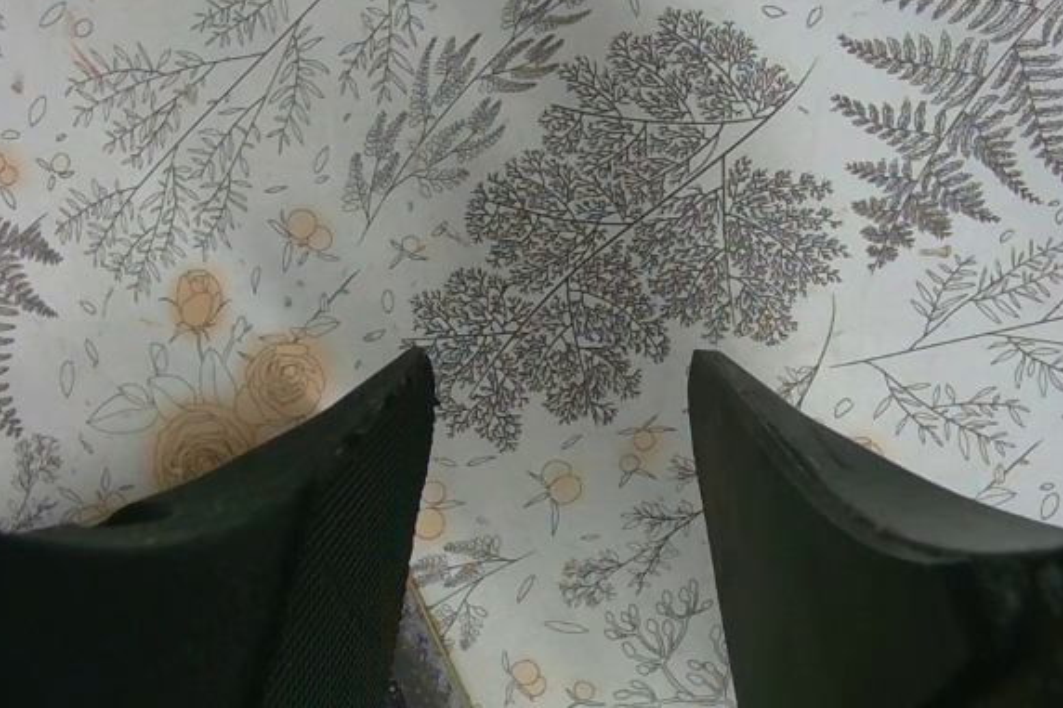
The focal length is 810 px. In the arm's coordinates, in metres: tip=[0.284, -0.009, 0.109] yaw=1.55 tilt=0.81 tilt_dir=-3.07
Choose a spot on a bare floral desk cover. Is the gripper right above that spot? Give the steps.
Bare floral desk cover: pixel (556, 95)
Spot straight below the gripper: (599, 304)
Error right in the image ~ -0.013 m
Error up in the image ~ 0.065 m
Image right, in the arm's axes = (cos(yaw), sin(yaw)) = (cos(1.55), sin(1.55)) = (0.021, 1.000)
Image up, in the arm's axes = (-sin(yaw), cos(yaw)) = (-1.000, 0.021)
Move = error right * image right + error up * image up = -0.013 * (0.021, 1.000) + 0.065 * (-1.000, 0.021) = (-0.065, -0.012) m
New position = tip + move = (0.284, -0.009) + (-0.065, -0.012) = (0.219, -0.021) m
Length of the move = sqrt((-0.065)**2 + (-0.012)**2) = 0.066 m
Lined up (within 0.02 m)? 0.066 >= 0.02, so no
